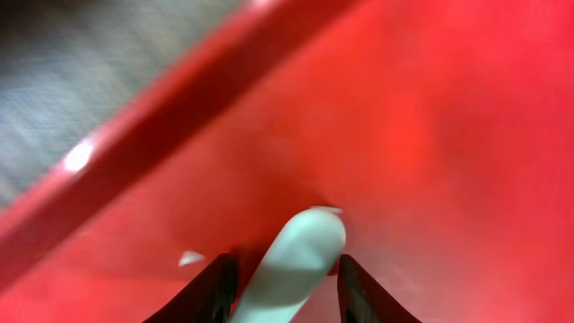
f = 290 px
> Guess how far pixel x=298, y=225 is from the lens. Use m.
approx. 0.090 m
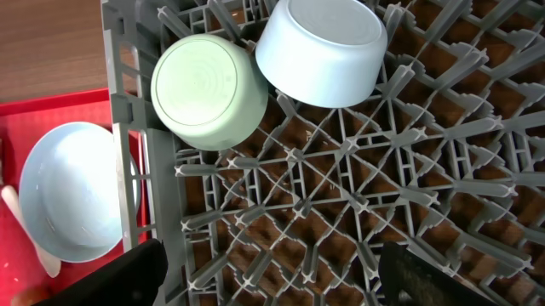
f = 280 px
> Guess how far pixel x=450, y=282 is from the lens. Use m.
approx. 0.065 m
